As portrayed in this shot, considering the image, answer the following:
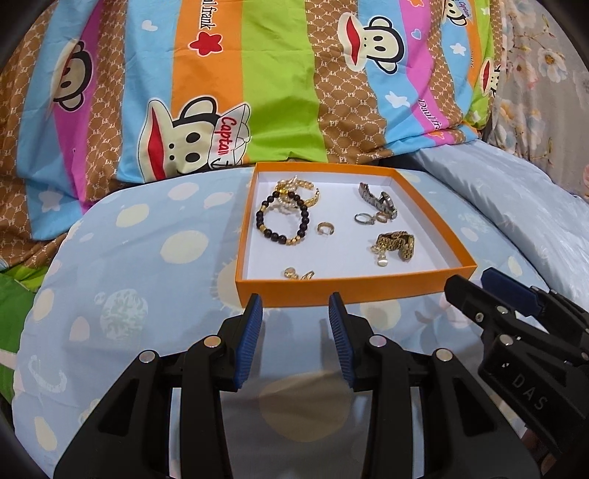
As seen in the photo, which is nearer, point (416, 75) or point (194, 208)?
point (194, 208)

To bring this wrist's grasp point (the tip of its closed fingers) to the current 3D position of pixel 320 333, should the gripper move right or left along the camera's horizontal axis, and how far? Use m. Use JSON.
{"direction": "right", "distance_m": 0.019}

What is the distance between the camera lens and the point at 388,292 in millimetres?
160

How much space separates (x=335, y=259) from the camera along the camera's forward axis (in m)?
0.20

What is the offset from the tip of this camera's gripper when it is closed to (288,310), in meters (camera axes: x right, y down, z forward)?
(-0.004, 0.017, 0.031)

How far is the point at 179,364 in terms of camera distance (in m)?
0.07

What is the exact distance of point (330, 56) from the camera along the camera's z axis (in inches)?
14.36

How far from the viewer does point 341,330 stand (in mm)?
91

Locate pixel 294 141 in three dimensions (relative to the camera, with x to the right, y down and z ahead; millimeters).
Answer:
(1, -177, 384)

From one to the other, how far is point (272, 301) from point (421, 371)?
0.368ft

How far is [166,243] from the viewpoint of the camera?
20.8 cm

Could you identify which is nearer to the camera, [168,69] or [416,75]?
[168,69]

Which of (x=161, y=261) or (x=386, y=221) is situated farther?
(x=386, y=221)

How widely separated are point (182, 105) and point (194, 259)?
29.0 centimetres

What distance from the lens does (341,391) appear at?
0.377ft

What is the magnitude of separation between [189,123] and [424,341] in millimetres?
434

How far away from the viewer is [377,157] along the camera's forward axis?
0.41 metres

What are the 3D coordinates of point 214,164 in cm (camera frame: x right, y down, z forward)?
(-13.3, -12.5, 35.0)

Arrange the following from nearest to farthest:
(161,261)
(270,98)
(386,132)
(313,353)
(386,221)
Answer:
(313,353)
(161,261)
(386,221)
(270,98)
(386,132)

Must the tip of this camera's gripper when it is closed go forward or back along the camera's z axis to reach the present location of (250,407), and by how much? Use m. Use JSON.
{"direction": "back", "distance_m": 0.025}

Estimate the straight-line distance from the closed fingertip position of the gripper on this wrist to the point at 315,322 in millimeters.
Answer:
37

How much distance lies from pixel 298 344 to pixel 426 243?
18.1cm

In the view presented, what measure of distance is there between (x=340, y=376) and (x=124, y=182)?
16.96 inches

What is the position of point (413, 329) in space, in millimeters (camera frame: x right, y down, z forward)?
(92, 69, 147)

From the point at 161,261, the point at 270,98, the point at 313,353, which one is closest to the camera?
the point at 313,353

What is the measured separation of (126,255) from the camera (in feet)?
0.62

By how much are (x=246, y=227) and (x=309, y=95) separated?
33.3 cm
